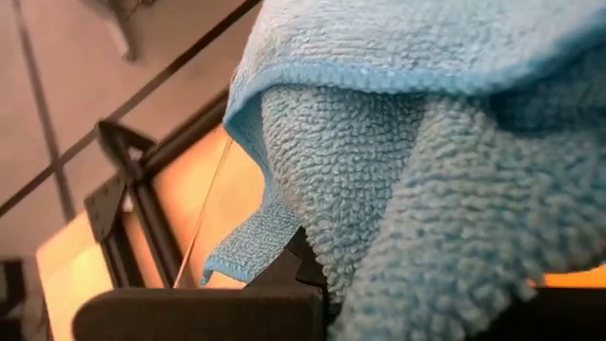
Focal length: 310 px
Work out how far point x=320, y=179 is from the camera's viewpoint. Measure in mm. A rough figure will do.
78

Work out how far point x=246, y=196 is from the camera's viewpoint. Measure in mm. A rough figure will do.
322

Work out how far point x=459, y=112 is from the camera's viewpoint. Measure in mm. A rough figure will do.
67

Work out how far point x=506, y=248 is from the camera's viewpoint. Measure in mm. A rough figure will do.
55

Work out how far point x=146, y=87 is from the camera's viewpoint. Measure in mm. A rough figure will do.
1662

